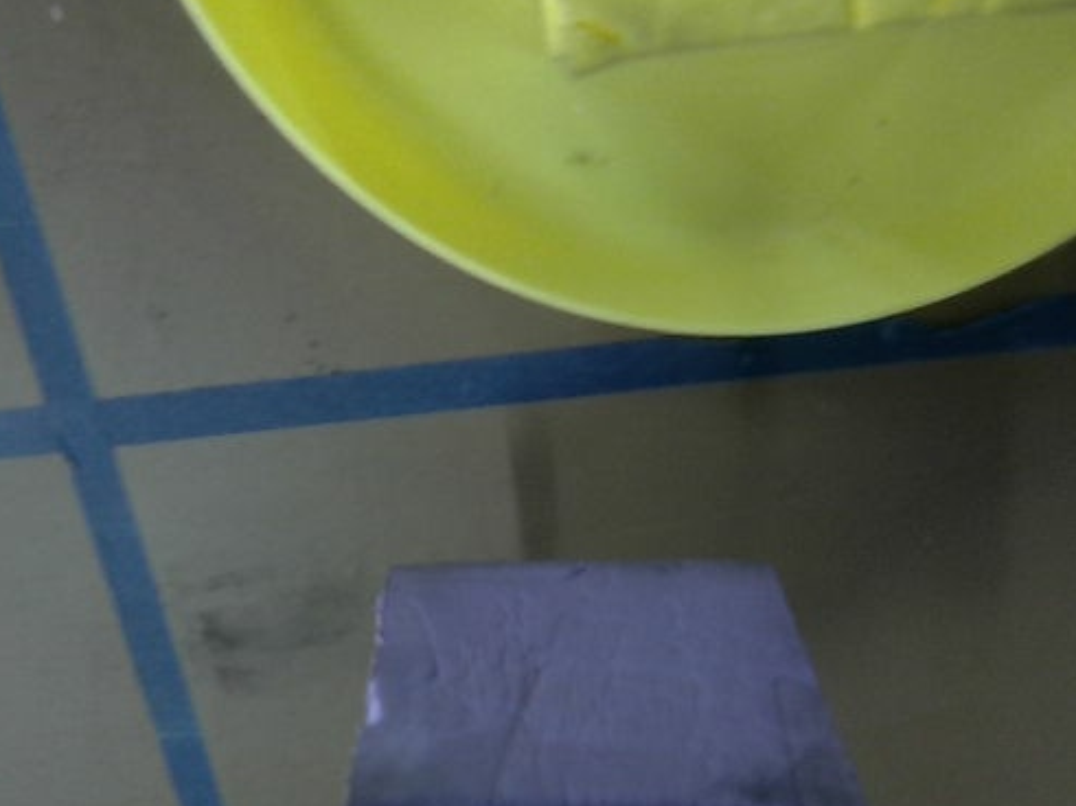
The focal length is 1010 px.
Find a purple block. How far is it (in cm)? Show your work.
Location: (605, 796)
Endpoints: (353, 777), (853, 777)
Apparent span = 853 − 353 = 500 px
Actual span ≈ 5.8 cm
Depth = focal length × actual span ÷ apparent span = 1010 × 5.8 ÷ 500 = 11.7 cm
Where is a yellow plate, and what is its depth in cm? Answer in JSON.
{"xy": [820, 180], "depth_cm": 17.4}
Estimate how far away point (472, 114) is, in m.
0.173
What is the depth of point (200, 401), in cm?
19.9
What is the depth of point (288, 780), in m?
0.236
